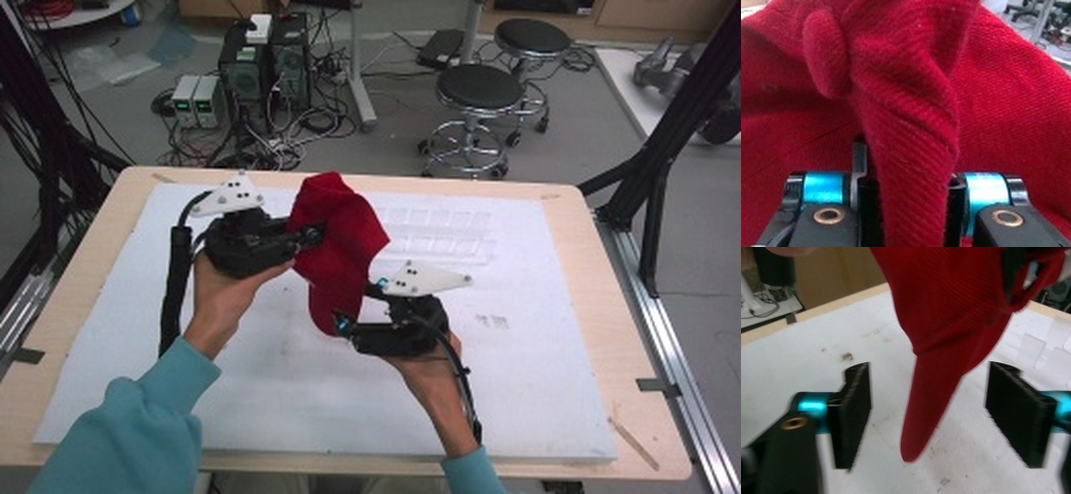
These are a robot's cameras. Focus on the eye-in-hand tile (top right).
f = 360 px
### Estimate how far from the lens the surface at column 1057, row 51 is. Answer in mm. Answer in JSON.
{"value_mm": 2782}

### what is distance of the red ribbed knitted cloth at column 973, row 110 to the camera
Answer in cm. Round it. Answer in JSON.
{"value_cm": 13}

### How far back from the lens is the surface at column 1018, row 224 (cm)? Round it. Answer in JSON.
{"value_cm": 7}

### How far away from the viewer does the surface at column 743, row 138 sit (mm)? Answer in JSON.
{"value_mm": 110}

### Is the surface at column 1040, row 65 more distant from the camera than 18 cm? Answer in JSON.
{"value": false}

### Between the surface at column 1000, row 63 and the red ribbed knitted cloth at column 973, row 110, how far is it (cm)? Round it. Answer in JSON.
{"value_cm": 2}

